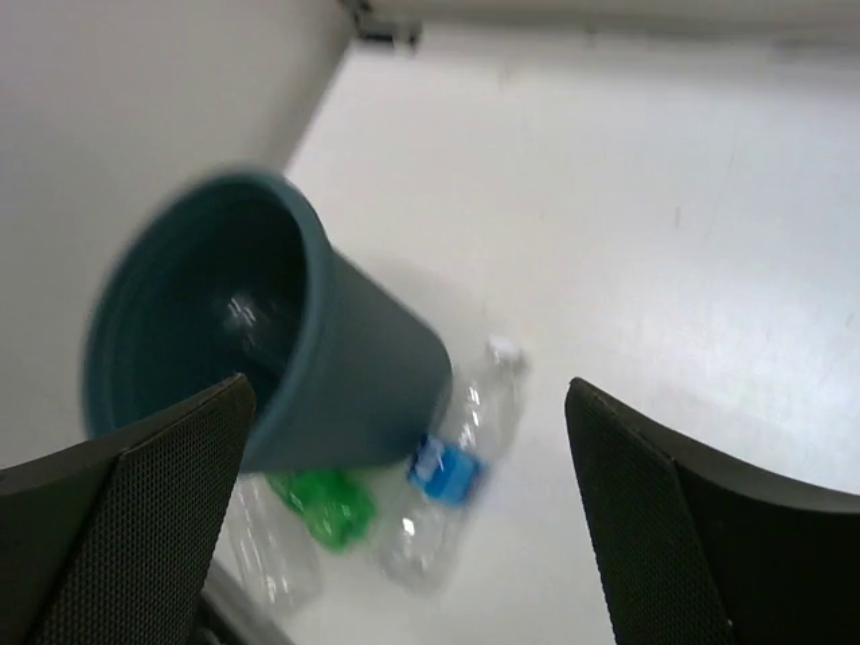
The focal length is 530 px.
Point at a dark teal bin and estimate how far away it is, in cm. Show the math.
Pixel: (234, 282)
Edges: (106, 288), (449, 367)
Span in pixels = √((449 - 106)² + (367 - 288)²) = 352 px
Real span ≈ 30.1 cm
Distance = focal length · real span / span in pixels = 530 · 30.1 / 352 = 45.3 cm
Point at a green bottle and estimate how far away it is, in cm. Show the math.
Pixel: (336, 509)
Edges: (301, 516), (347, 477)
Span in pixels = √((347 - 301)² + (516 - 477)²) = 60 px
Real span ≈ 5.6 cm
Distance = focal length · real span / span in pixels = 530 · 5.6 / 60 = 49.5 cm
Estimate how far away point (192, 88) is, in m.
0.63
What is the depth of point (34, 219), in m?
0.56
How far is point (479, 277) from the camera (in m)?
0.54
